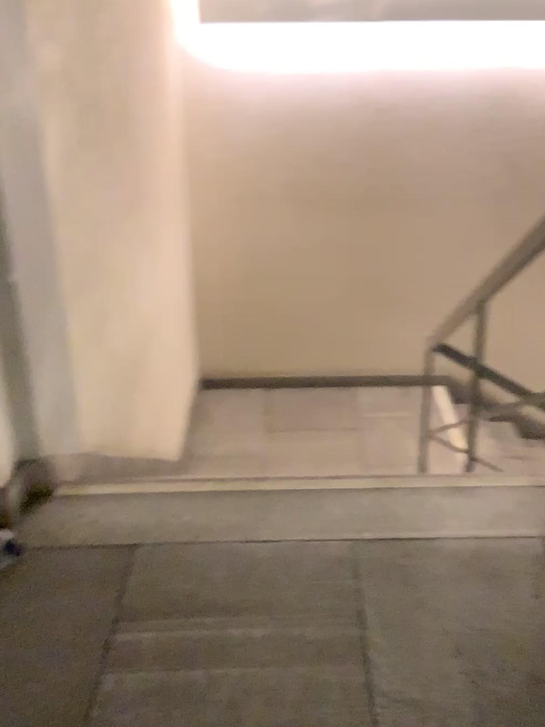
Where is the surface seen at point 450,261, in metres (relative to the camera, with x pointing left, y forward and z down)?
(-0.70, 3.45, -0.41)

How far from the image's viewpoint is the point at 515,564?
2.14 metres

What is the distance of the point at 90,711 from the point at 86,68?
1.79m

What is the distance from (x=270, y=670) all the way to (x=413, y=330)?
79.1 inches

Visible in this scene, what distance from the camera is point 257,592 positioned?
2.08 metres

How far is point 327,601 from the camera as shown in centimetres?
204

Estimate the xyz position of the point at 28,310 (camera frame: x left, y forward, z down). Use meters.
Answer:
(0.62, 2.27, -0.14)

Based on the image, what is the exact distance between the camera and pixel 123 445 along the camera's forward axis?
344 cm

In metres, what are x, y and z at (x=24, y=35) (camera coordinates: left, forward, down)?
(0.59, 2.12, -0.78)

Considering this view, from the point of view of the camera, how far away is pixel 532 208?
2.74 m

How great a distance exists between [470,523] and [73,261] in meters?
1.31

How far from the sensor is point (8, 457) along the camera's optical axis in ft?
7.97

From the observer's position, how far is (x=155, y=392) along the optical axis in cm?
358

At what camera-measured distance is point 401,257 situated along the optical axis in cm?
352

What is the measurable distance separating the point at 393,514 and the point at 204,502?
0.52 metres

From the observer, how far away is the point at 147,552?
225 cm
